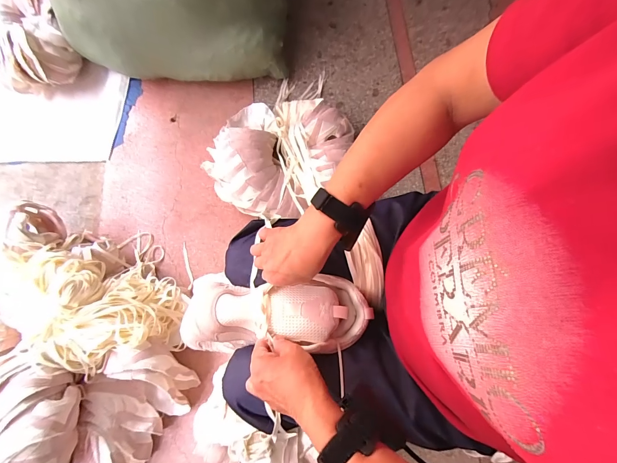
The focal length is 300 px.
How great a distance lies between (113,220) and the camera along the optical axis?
0.95 metres

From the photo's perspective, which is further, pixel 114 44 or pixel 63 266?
pixel 114 44

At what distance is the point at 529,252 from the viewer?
0.496ft

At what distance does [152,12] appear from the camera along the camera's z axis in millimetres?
851

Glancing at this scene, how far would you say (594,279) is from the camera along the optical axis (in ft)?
0.45

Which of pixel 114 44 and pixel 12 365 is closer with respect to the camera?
pixel 12 365

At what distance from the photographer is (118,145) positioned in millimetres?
1029

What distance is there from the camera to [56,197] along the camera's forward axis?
0.99 m

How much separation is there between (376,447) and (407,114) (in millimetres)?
295

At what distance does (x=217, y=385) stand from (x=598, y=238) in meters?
0.67

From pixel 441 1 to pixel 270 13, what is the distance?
28.65 inches

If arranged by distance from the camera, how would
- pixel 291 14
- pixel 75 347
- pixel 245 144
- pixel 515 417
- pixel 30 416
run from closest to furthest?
pixel 515 417, pixel 30 416, pixel 75 347, pixel 245 144, pixel 291 14

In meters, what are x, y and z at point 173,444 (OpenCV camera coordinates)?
(-0.353, 0.555, 0.776)

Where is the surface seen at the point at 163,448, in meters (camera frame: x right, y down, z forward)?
(-0.376, 0.563, 0.775)

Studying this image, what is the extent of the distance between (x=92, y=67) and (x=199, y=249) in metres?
0.80

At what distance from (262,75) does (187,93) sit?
11.08 inches

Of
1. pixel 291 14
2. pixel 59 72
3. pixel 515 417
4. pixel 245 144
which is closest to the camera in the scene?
pixel 515 417

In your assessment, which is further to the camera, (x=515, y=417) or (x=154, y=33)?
(x=154, y=33)

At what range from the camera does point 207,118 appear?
3.439ft

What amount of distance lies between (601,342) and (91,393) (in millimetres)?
899

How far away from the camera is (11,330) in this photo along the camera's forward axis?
687mm

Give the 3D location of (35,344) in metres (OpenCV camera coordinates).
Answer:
(-0.587, 0.242, 0.641)

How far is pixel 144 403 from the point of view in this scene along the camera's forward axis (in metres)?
0.76
